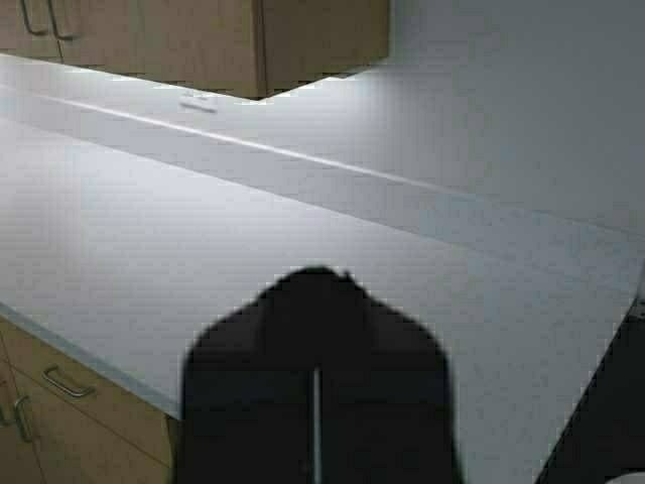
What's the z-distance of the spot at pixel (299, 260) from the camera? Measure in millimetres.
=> 1132 mm
